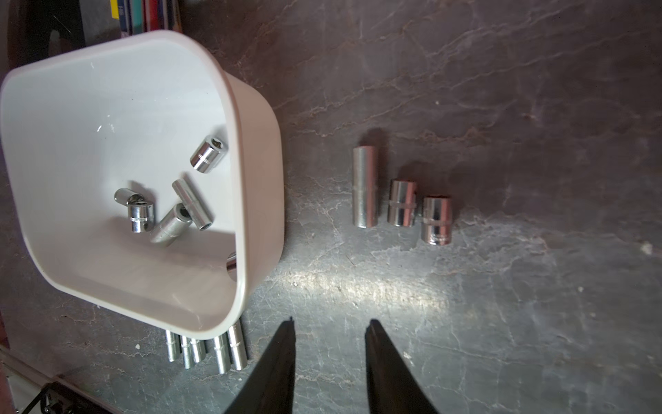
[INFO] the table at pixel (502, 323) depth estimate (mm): 143
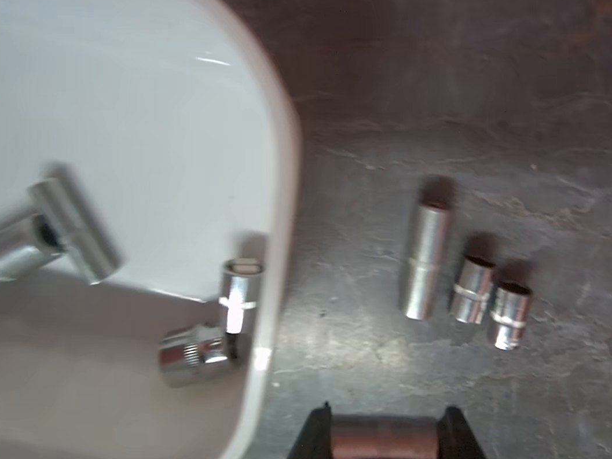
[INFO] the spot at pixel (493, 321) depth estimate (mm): 162
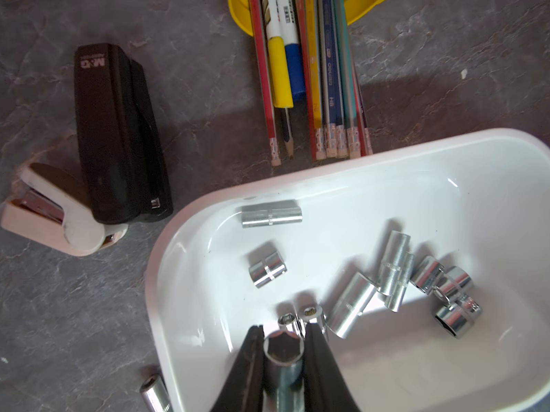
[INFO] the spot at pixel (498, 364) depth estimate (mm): 164
